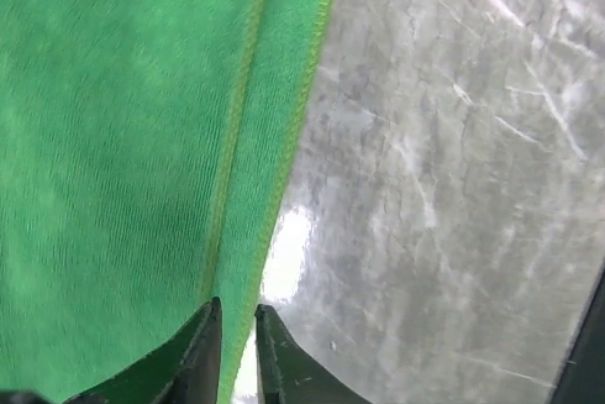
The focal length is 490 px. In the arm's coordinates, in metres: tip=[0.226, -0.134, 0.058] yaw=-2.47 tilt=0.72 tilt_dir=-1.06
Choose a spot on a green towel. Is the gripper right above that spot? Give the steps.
Green towel: pixel (82, 124)
Going straight down, the gripper lands at: (228, 280)
Gap right in the image: about -0.054 m
Gap up in the image: about 0.061 m
Image right, in the arm's axes = (cos(yaw), sin(yaw)) = (cos(-2.47), sin(-2.47)) = (-0.783, -0.622)
Image up, in the arm's axes = (-sin(yaw), cos(yaw)) = (0.622, -0.783)
Move = gap right * image right + gap up * image up = -0.054 * (-0.783, -0.622) + 0.061 * (0.622, -0.783) = (0.080, -0.014) m
New position = tip + move = (0.226, -0.134) + (0.080, -0.014) = (0.306, -0.148) m
Distance to move = sqrt(0.080^2 + (-0.014)^2) = 0.081 m
Lined up (within 0.02 m)? 0.081 >= 0.02, so no
